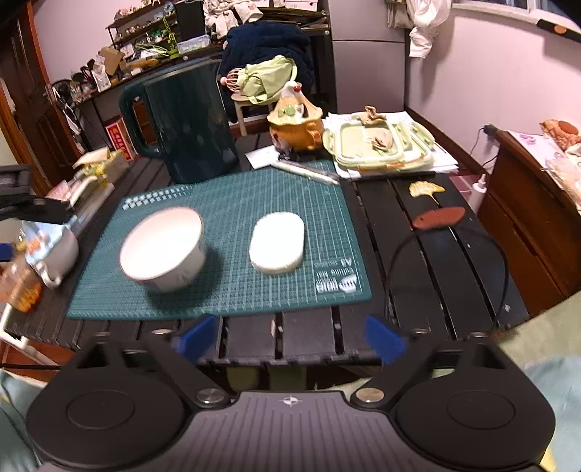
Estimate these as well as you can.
Operator: Work out whether the surface at 384,130 or the surface at 186,110 is the more distant one.
Robot: the surface at 384,130
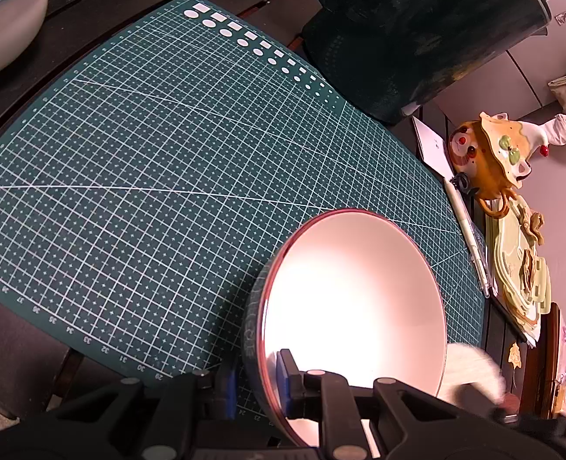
Operator: Work out whether the surface at 299,312 or the surface at 459,178 is the more distant one.
Robot: the surface at 459,178
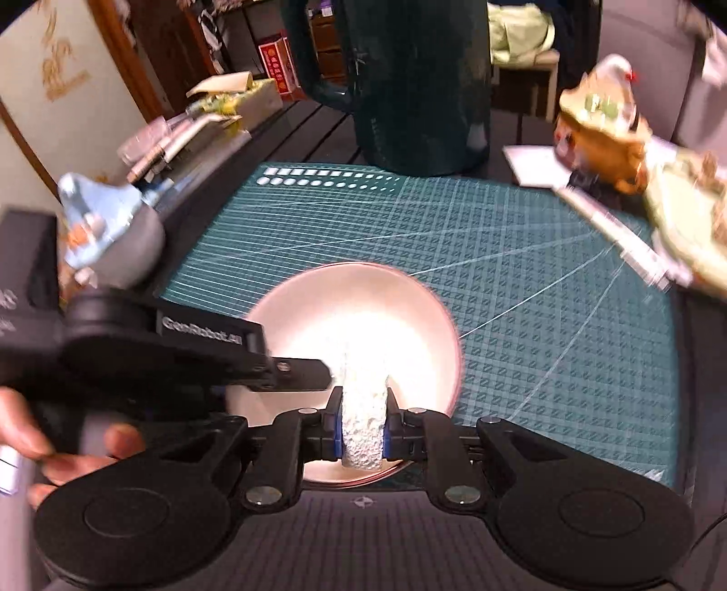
Operator: Work out whether the surface at 374,158 or the surface at 393,454 is the more distant one.
Robot: the surface at 374,158
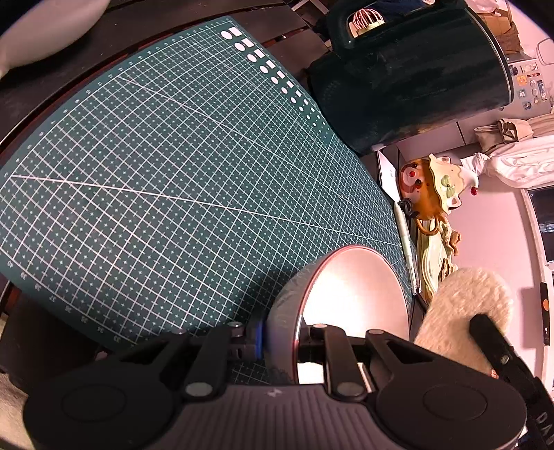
Operator: Work out whether the surface at 394,198 or the surface at 315,387 is the more distant one.
Robot: the surface at 394,198
